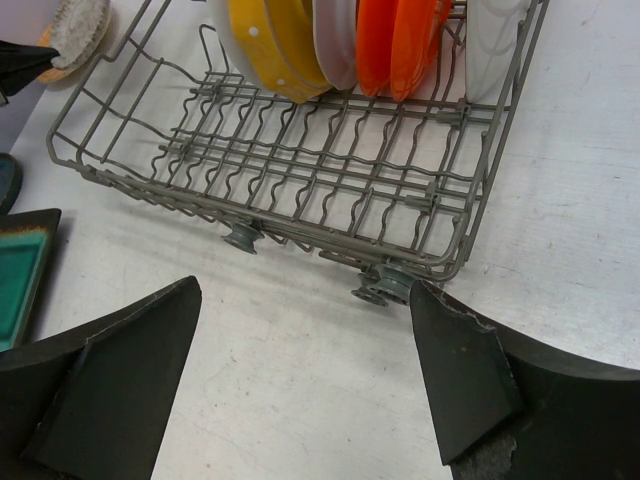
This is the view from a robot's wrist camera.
the yellow plate at (252, 24) L-R distance from jaws: Left: 0.04 metres
the yellow plate at (252, 24) ahead of fingertips along the gripper's pointing direction: 0.22 metres
